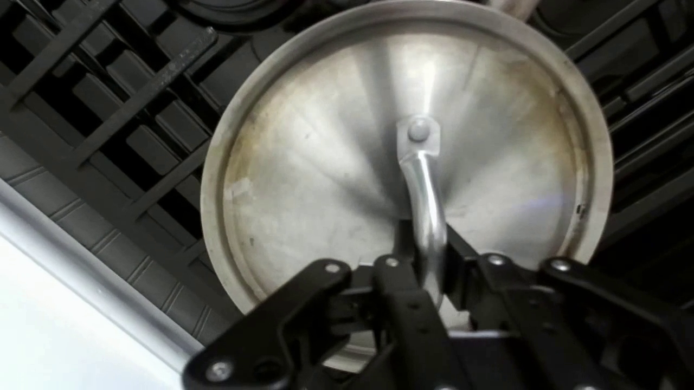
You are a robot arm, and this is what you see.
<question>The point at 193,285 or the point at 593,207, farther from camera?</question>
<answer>The point at 193,285.</answer>
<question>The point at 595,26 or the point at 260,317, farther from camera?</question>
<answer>The point at 595,26.</answer>
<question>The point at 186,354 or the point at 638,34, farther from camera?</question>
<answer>The point at 186,354.</answer>
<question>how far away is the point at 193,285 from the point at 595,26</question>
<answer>35.1 centimetres.</answer>
